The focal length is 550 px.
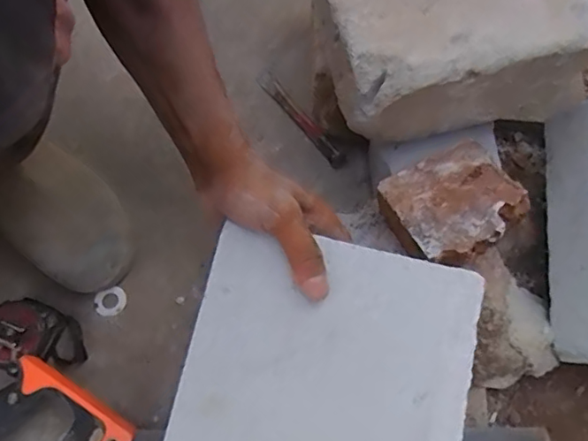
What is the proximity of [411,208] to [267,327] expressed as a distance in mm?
174

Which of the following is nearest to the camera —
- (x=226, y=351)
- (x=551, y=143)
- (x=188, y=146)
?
(x=226, y=351)

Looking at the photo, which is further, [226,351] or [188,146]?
[188,146]

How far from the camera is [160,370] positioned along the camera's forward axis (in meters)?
0.535

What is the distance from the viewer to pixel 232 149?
1.309ft

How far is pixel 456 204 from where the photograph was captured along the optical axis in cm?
46.3

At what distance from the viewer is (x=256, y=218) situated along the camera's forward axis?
14.93 inches

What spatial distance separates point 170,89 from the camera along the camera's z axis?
0.402 m

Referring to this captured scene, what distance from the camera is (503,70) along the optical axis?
44.8 centimetres

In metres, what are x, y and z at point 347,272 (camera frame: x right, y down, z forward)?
(0.038, 0.037, 0.393)

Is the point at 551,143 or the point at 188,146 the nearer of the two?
the point at 188,146

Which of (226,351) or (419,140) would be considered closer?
(226,351)

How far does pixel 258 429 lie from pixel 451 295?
0.162m

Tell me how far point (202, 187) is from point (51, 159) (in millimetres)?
243

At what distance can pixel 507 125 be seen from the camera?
67.2 centimetres

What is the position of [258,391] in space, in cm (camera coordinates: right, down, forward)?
(-2.4, 11.5, 36.9)

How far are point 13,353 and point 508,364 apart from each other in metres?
0.458

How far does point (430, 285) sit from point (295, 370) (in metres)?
0.113

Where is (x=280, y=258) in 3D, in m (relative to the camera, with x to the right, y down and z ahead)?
(-0.009, 0.027, 0.393)

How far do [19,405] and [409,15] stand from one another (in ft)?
1.555

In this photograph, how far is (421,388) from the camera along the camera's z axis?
374mm

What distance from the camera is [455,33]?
0.454 metres

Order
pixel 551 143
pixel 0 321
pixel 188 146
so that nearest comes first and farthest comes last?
1. pixel 188 146
2. pixel 0 321
3. pixel 551 143
